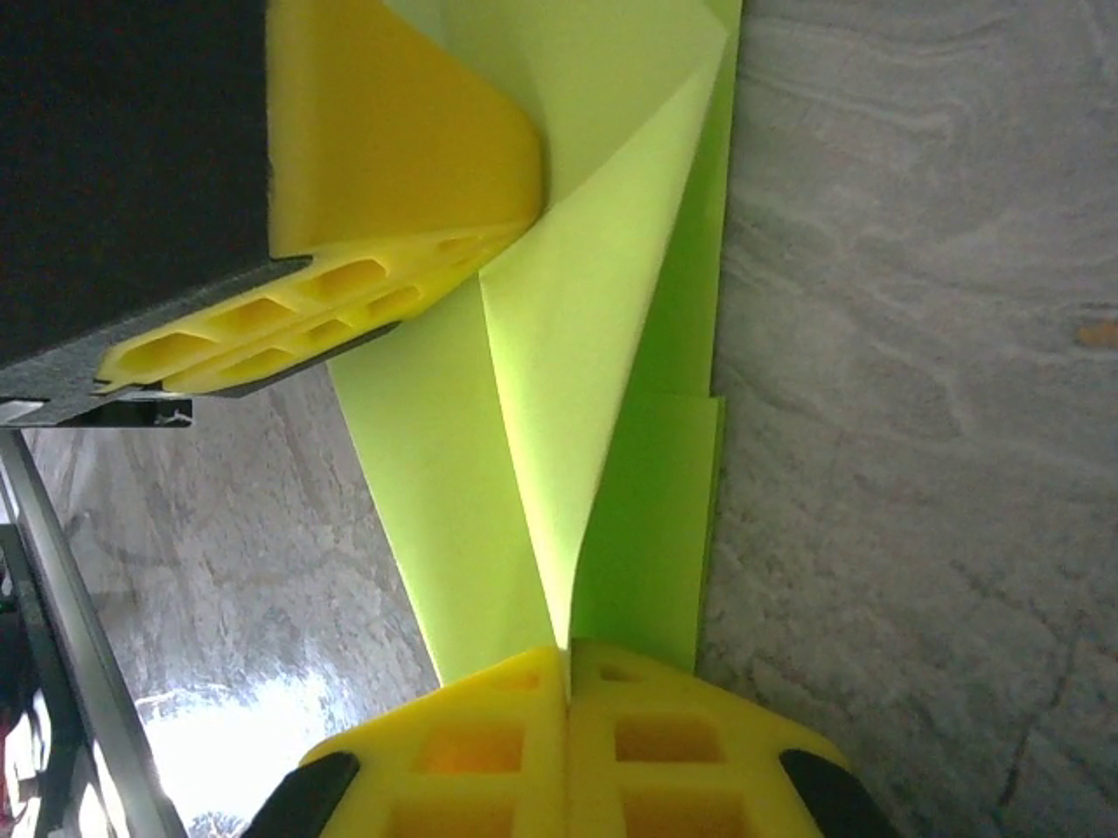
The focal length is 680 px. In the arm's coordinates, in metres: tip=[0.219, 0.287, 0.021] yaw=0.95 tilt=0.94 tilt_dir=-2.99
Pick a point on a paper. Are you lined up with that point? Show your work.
Paper: at (483, 411)
Spot straight below the gripper: (601, 670)
Offset right in the image ≈ -0.021 m
Offset up in the image ≈ 0.040 m
Image right, in the arm's axes = (cos(yaw), sin(yaw)) = (cos(0.95), sin(0.95)) = (0.582, 0.813)
Image up, in the arm's axes = (-sin(yaw), cos(yaw)) = (-0.813, 0.582)
Move = offset right × image right + offset up × image up = -0.021 × (0.582, 0.813) + 0.040 × (-0.813, 0.582) = (-0.045, 0.006) m
New position = tip + move = (0.219, 0.287) + (-0.045, 0.006) = (0.174, 0.293) m
Length of the move = √((-0.045)² + 0.006²) = 0.045 m
Lined up (within 0.02 m)? 0.045 ≥ 0.02, so no
